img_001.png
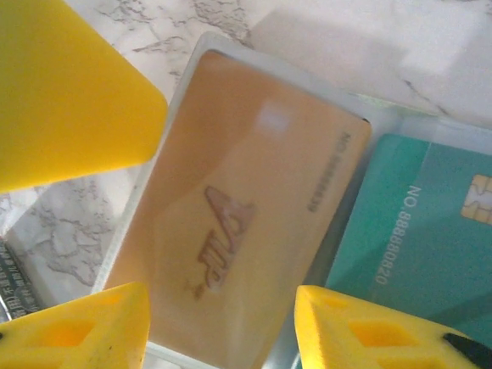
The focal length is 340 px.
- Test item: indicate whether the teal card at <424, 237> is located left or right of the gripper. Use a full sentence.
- Aligning the TCP with the teal card at <424, 237> requires a shift to the right.
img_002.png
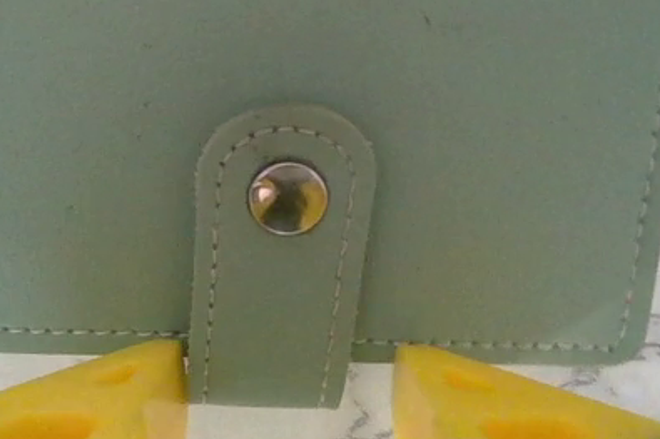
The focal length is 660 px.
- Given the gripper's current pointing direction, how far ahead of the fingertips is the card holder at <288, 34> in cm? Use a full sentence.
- Along where the gripper points, the separation between its tips and the card holder at <288, 34> is 0.7cm.
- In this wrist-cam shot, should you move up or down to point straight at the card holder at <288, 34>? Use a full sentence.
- In my own camera frame, to point at the card holder at <288, 34> I have to go up.
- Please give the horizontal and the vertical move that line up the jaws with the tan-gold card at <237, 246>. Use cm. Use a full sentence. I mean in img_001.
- Pointing the fingers straight at the tan-gold card at <237, 246> calls for a shift of 0.4cm right and 1.8cm up.
